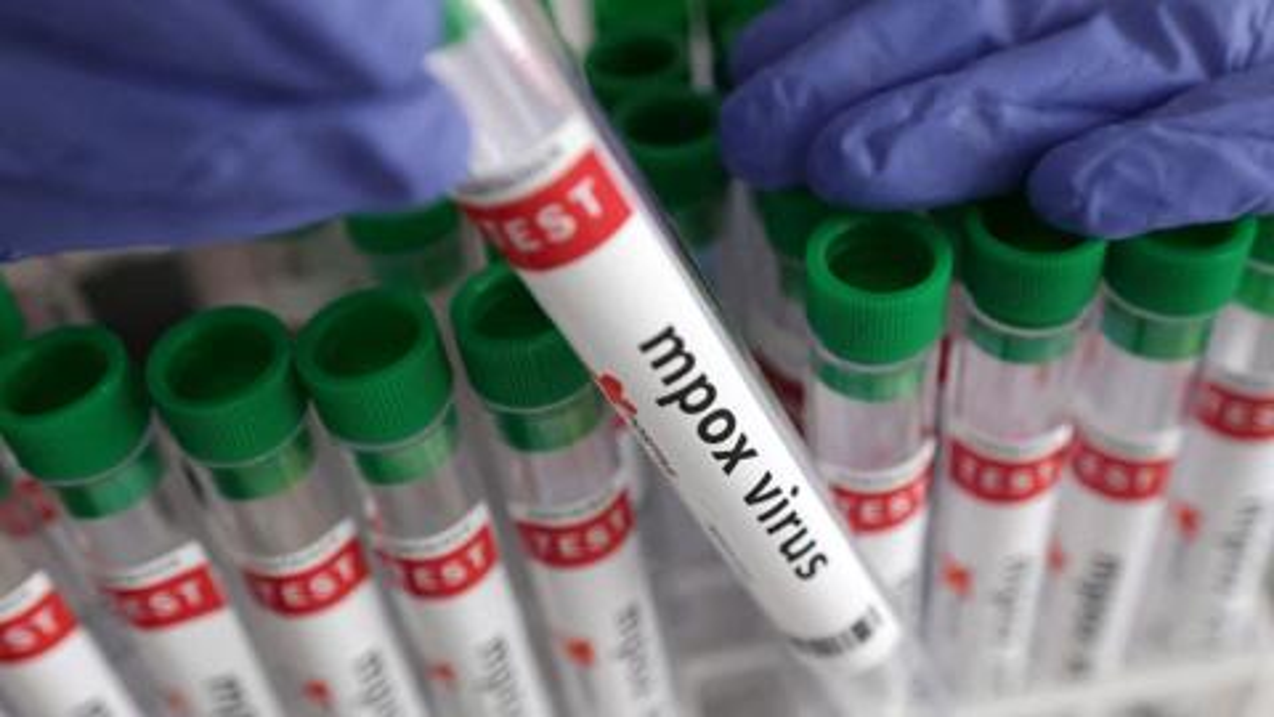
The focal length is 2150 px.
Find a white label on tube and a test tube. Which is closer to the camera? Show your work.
White label on tube: pixel (683, 389), depth ≈ 19.5 cm
Test tube: pixel (1007, 439), depth ≈ 22.7 cm
Comparison: 19.5 < 22.7
Closer to the camera: white label on tube
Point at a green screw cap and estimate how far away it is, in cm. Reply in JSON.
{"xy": [375, 367], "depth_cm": 21.1}
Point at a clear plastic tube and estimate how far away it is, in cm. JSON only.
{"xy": [1116, 487], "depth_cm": 23.4}
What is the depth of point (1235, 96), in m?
0.205
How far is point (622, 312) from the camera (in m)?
0.188
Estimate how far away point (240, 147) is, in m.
0.169
